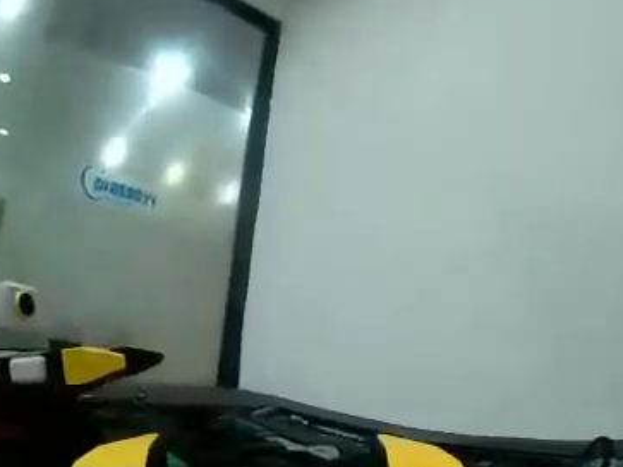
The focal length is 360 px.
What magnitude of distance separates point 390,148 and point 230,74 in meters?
0.78

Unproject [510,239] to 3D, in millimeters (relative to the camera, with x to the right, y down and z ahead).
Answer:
(366, 2, 594)

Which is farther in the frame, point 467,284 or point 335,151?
point 335,151

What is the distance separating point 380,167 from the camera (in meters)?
0.87

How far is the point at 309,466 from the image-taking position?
0.893 feet

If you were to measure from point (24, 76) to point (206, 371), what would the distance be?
1111mm

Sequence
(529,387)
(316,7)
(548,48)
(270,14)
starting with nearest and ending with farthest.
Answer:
(529,387), (548,48), (316,7), (270,14)

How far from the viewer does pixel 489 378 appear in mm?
545

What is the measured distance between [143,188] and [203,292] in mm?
376

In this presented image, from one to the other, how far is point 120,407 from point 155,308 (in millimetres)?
645

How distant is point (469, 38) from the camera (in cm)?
75.3

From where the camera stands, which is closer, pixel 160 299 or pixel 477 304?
pixel 477 304

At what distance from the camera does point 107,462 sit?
0.07 m

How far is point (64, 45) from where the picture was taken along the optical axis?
862 millimetres

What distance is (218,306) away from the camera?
1109 mm

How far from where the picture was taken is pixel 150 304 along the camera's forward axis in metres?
0.96

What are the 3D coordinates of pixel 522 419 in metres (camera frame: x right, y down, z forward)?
(0.365, 0.296, 0.474)

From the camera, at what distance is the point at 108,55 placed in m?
0.97

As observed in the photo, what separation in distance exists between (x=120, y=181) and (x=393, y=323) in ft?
2.75

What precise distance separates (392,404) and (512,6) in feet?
3.21

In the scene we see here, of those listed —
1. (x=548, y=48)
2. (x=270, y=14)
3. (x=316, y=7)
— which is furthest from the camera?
(x=270, y=14)

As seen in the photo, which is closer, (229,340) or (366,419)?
(366,419)

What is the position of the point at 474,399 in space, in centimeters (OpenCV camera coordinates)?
(30.0, 28.5, 55.2)
